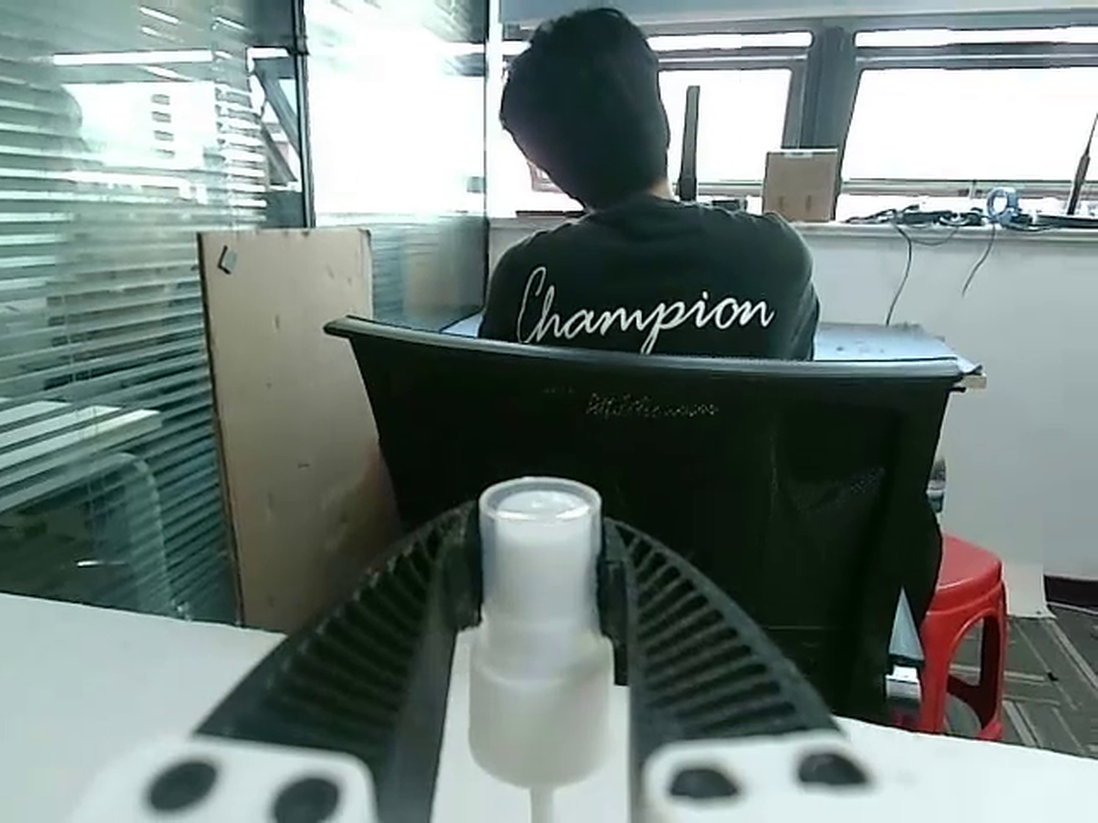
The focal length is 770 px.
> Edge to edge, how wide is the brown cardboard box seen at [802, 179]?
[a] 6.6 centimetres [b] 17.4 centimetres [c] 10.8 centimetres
b
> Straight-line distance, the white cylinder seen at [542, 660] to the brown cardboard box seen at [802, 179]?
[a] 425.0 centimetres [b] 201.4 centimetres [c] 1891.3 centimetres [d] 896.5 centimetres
b
